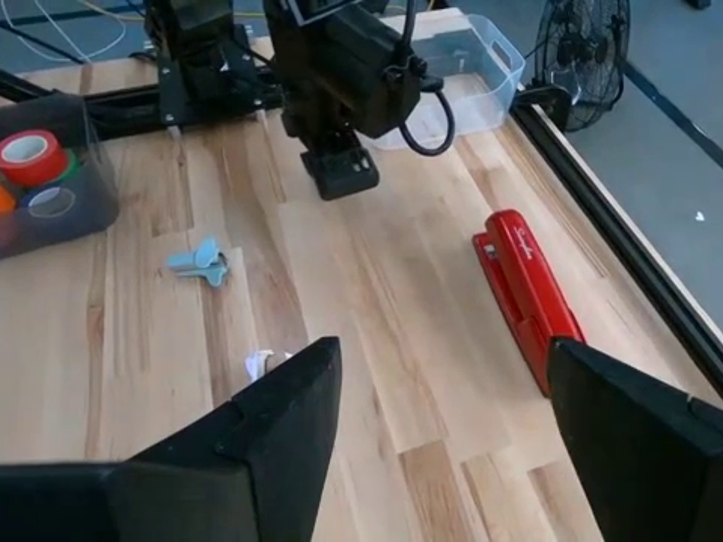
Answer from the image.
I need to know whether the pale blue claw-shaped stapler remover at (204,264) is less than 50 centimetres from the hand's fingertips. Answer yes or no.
yes
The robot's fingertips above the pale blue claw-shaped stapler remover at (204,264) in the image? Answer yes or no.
no
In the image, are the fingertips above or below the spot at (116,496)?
above
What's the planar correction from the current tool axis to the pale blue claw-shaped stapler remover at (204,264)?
20.0 centimetres left / 9.7 centimetres down
